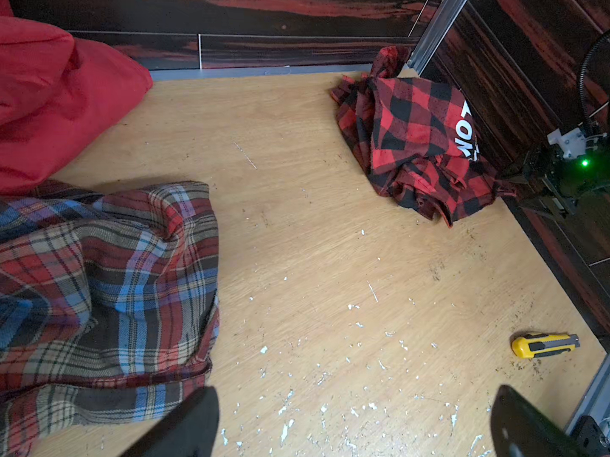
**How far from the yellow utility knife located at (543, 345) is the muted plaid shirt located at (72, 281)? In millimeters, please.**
around 568 mm

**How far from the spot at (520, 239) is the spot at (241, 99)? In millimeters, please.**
around 569 mm

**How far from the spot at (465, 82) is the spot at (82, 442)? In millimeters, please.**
around 784 mm

